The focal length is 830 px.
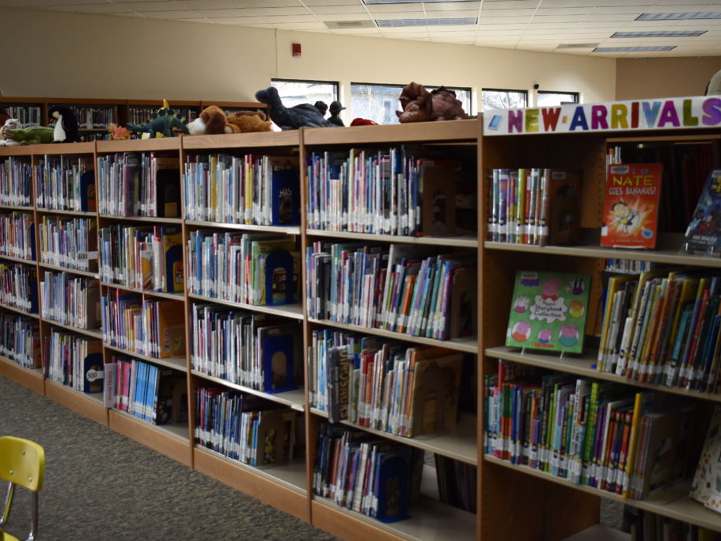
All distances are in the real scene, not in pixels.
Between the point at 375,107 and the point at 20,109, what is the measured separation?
18.0 ft

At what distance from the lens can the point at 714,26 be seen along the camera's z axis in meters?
11.9

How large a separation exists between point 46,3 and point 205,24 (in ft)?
7.58

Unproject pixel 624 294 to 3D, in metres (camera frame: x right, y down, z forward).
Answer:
(0.75, 0.07, 2.38)

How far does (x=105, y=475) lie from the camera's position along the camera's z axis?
13.9 feet

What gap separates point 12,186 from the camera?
6119 mm

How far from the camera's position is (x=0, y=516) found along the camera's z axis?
374 centimetres

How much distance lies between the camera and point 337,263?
10.9 ft

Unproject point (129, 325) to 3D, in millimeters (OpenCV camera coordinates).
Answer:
(-1347, 323, 4801)

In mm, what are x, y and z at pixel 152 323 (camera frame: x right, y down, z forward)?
(-1157, 295, 4582)

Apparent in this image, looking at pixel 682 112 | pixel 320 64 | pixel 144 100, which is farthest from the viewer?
pixel 320 64

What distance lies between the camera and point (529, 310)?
2735 millimetres

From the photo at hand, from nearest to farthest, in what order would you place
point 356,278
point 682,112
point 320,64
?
point 682,112
point 356,278
point 320,64

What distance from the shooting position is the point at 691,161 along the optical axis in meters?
2.61

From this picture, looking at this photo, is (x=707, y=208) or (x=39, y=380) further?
(x=39, y=380)

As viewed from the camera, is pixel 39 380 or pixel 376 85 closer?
pixel 39 380

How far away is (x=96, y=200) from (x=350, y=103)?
7.94 meters

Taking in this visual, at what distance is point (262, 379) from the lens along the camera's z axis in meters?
3.80

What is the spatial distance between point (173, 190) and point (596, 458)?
282 cm

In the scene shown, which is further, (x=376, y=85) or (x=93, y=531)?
(x=376, y=85)

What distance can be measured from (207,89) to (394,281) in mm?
8793

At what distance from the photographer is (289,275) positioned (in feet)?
12.7

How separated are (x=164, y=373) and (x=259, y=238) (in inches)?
46.9
